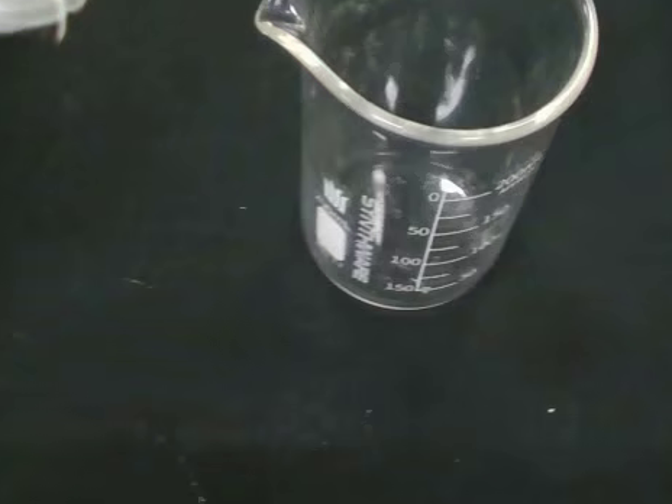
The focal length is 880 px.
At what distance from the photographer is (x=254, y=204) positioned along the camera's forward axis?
0.919 feet

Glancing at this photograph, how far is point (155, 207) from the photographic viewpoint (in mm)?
278

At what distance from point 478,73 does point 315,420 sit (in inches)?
4.19

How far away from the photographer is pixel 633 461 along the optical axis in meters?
0.247

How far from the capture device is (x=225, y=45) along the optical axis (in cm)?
30.8

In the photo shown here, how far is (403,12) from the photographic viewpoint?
9.10 inches

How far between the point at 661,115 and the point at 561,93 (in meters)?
0.129

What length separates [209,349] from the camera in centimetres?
25.8

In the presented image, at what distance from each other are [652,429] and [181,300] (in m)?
0.142

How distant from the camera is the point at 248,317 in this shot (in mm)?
263

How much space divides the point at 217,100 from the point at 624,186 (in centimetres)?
13.8

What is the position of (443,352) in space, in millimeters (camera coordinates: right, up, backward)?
(32, -30, -260)

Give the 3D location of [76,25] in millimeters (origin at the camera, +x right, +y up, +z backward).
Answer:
(-88, 77, -309)

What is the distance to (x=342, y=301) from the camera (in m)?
0.266

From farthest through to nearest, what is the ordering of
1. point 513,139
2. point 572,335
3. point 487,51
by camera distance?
1. point 572,335
2. point 487,51
3. point 513,139

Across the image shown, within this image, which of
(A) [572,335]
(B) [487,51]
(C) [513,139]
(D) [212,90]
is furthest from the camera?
(D) [212,90]

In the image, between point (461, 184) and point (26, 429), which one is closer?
point (461, 184)

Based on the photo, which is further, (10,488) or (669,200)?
(669,200)

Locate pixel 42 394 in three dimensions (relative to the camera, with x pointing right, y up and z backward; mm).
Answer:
(-80, -39, -250)

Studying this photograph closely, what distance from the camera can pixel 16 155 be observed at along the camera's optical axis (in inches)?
11.21

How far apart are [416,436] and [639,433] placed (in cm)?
6.5

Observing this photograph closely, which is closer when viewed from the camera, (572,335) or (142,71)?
(572,335)
